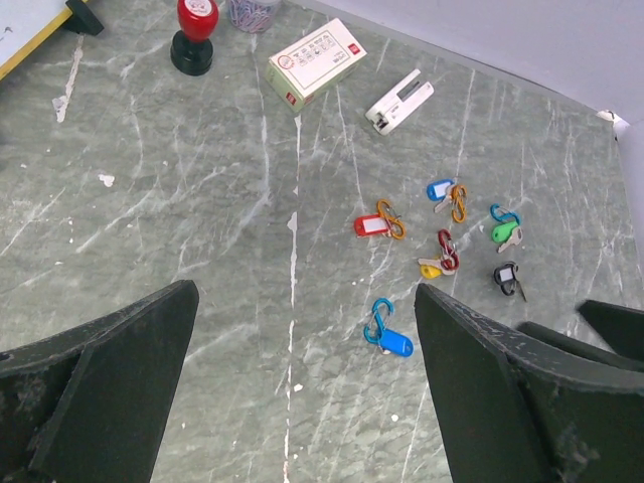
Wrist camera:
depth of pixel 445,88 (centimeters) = 56
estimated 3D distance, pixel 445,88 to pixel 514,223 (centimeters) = 21
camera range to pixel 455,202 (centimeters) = 51
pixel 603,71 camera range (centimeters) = 63
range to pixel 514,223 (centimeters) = 53
